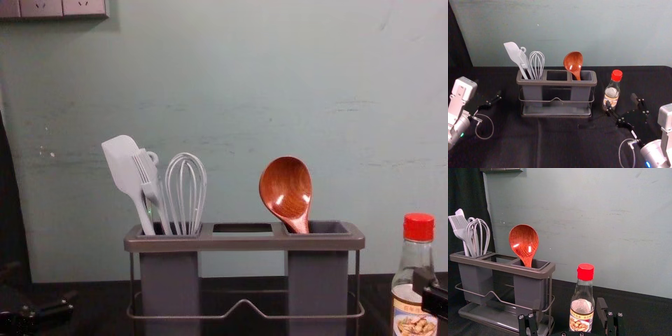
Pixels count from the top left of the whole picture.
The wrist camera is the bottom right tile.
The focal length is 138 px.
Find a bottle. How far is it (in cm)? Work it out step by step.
Pixel: (582, 304)
Endpoints: (572, 296), (593, 298)
Apparent span = sqrt((593 - 572)^2 + (298 - 296)^2) = 21 px
Actual span: about 3.9 cm
Distance from the camera = focal length * actual span / apparent span = 138 * 3.9 / 21 = 25.6 cm
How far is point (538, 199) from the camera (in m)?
0.792
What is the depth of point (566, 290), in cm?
48.3
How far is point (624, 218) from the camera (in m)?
0.702
